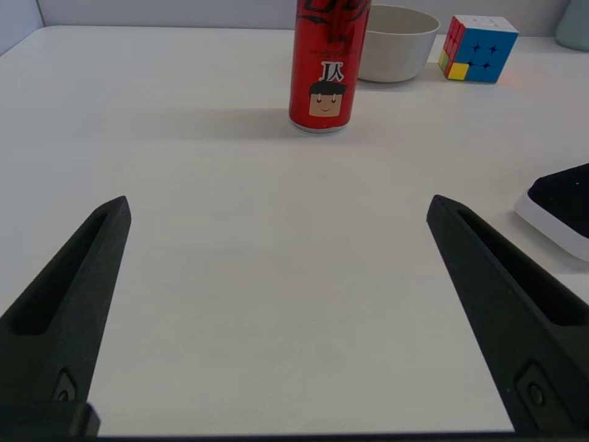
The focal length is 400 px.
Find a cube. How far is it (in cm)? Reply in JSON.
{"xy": [481, 37], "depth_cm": 41.6}
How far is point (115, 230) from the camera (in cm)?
10.9
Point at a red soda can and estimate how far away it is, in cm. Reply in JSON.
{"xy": [331, 20], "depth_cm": 29.6}
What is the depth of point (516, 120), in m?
0.384
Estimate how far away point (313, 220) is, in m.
0.271
